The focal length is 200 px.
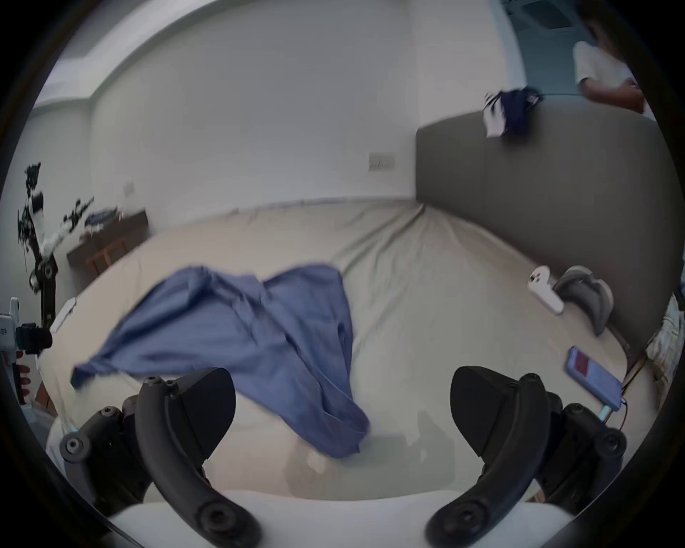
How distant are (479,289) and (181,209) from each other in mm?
1544

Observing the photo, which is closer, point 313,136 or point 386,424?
point 386,424

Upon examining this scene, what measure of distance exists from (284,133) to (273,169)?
0.760 feet

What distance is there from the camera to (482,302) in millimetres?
378

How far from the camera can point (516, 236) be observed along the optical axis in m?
0.482

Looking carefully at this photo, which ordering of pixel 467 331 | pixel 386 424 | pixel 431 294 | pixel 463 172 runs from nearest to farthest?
pixel 386 424 → pixel 467 331 → pixel 431 294 → pixel 463 172

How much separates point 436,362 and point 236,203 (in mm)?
1276

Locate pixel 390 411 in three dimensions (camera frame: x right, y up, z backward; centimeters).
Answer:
(6.3, -17.8, -21.9)

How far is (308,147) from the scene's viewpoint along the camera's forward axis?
1048 mm

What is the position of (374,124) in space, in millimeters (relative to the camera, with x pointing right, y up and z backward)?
(207, 964, -1060)

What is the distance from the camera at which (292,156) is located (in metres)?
1.052

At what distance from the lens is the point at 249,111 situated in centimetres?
84.7

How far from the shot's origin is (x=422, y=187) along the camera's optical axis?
109.9 centimetres

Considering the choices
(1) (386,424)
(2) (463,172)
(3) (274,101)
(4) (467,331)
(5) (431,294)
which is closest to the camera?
(1) (386,424)

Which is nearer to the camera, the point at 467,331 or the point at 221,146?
the point at 467,331

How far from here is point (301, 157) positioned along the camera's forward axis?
106.6cm

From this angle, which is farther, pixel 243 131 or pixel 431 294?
pixel 243 131

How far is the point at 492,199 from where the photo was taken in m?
0.555

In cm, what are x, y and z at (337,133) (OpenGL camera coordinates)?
(-3.2, 86.1, -104.2)

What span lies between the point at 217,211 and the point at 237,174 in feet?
0.871

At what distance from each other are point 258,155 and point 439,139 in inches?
39.30

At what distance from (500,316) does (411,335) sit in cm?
21.5

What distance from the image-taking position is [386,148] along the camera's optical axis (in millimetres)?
1158
